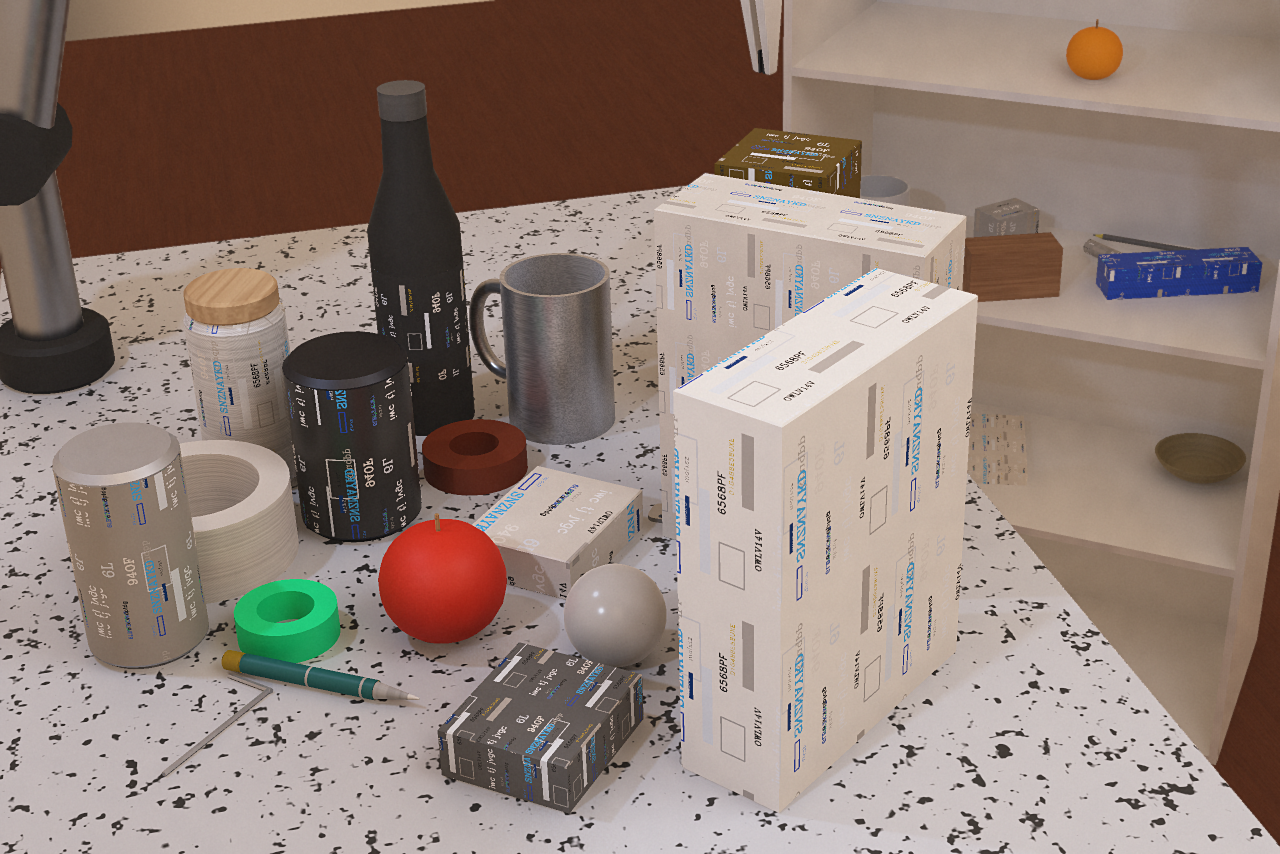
What's the distance from my viewpoint to the box at (820,529)? Measure in inches.
=> 33.7 in
Find which of the bottle at (419,263) and the pen at (311,676) lies farther from the camera.
=> The bottle
what's the real distance the bottle at (419,263) to the hex key at (226,723)
Measure in inches.
=> 13.7 in
Say which is more distant from the camera: the point at (878,63) or the hex key at (226,723).
=> The point at (878,63)
Is the point at (214,581) out past 27 in from the camera? Return a boolean.
=> True
what is distance of the point at (969,266) to the camera
Measure in inches.
=> 87.8 in
